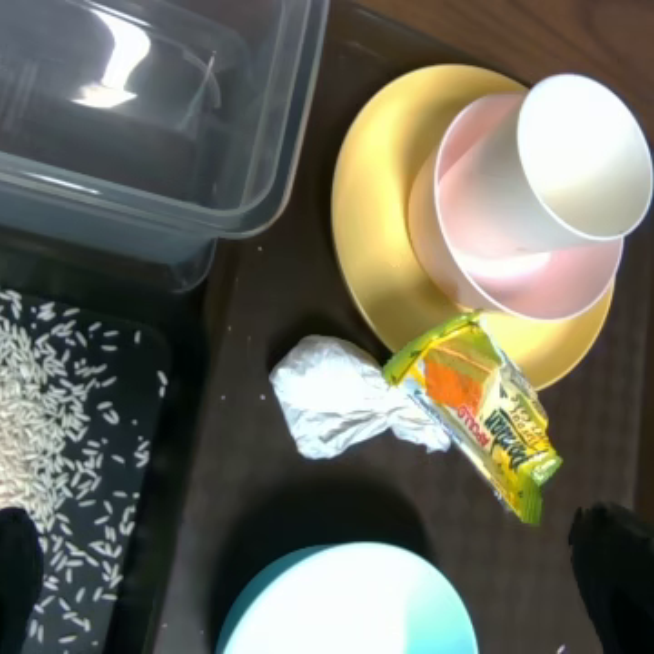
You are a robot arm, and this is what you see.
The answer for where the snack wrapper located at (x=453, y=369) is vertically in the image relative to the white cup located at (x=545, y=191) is down.
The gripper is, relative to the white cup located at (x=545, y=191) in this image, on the left.
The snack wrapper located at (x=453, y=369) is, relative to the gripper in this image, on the right.
